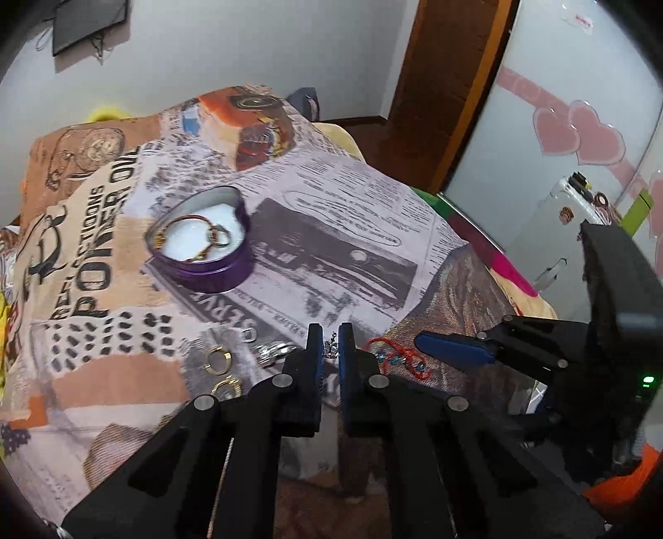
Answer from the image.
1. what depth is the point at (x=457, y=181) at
110 centimeters
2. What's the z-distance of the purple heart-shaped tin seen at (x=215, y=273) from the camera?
17 centimeters
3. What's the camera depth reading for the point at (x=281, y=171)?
30 centimeters
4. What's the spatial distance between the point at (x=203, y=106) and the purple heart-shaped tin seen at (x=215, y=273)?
62 centimeters
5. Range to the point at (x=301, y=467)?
11 centimeters
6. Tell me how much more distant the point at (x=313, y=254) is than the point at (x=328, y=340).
5 centimeters
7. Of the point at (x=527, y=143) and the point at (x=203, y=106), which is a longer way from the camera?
the point at (x=527, y=143)
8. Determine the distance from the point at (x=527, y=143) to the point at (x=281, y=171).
102 centimeters
